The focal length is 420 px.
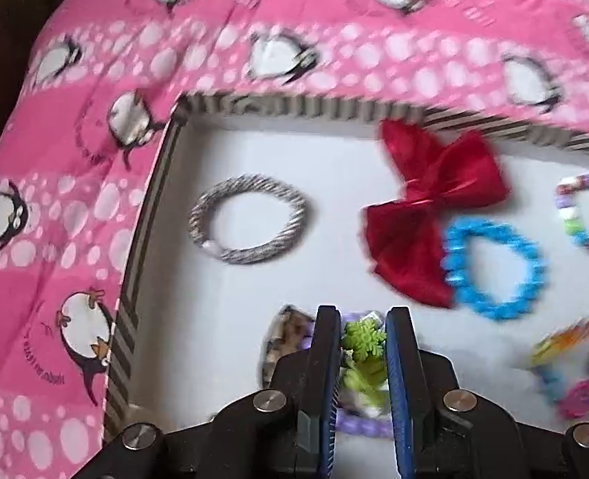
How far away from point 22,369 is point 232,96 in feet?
0.661

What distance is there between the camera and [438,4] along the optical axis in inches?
11.62

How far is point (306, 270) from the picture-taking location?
227 mm

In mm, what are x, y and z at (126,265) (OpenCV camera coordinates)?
(-81, 13, 193)

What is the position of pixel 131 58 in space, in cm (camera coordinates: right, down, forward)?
(-12.6, -13.2, 28.1)

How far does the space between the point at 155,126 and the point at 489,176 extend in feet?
0.706

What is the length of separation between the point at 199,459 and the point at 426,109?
0.219m

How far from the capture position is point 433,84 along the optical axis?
0.275m

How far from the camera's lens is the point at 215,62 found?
0.288 meters

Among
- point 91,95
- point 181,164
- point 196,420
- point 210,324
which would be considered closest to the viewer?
point 196,420

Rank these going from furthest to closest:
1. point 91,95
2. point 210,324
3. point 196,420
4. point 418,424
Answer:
1. point 91,95
2. point 210,324
3. point 196,420
4. point 418,424

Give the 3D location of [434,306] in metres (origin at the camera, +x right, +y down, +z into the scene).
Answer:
(0.074, 0.036, 0.216)

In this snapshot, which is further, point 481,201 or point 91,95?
point 91,95

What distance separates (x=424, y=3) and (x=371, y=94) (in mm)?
109

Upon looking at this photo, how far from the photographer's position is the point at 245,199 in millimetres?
244

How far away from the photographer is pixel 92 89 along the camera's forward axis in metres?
0.271

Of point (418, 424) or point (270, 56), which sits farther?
point (270, 56)

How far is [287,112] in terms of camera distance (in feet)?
0.805

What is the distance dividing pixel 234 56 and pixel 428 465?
0.292m

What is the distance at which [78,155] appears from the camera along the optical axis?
25.4 cm

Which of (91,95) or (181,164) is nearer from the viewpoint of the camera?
(181,164)

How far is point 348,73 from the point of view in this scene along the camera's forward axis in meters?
0.279

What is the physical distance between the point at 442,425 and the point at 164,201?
19.3 centimetres
